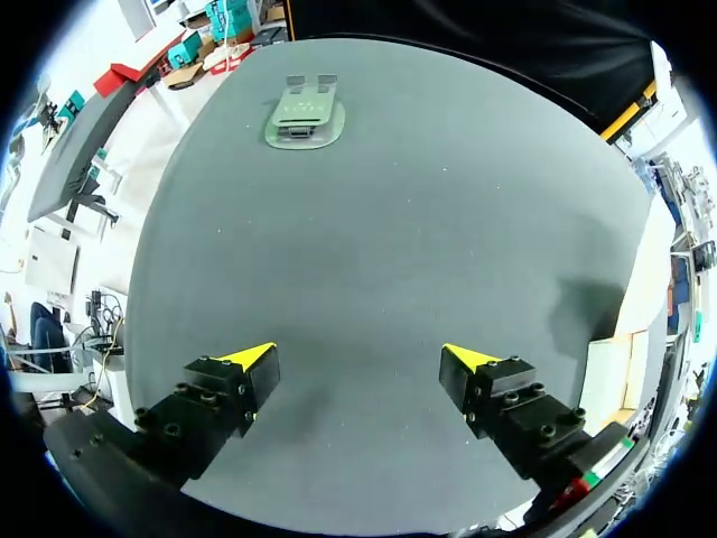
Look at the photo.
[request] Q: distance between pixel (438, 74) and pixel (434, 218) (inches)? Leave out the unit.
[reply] 9.9
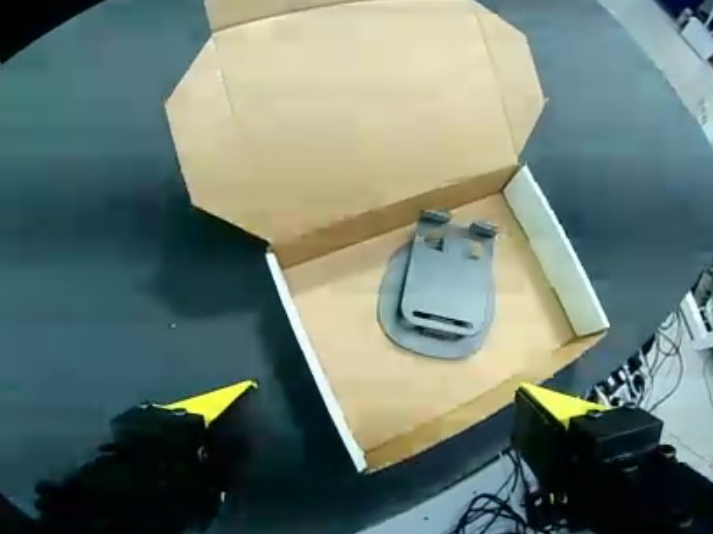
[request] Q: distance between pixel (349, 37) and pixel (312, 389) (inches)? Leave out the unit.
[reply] 9.0
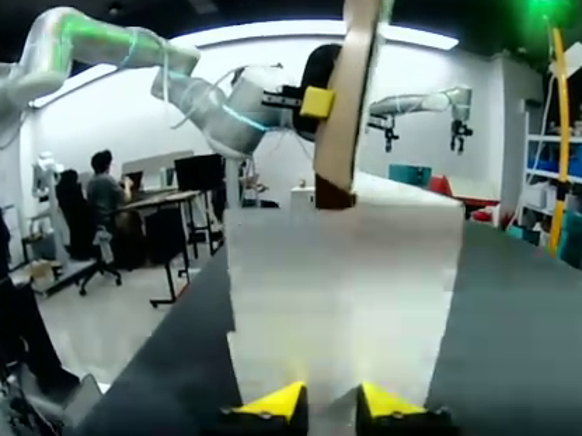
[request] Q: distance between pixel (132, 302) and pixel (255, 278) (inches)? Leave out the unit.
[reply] 90.6
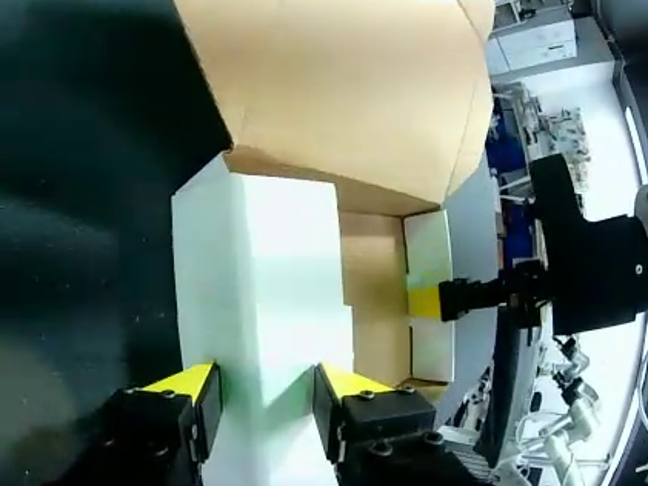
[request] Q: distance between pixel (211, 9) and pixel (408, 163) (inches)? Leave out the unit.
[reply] 5.1
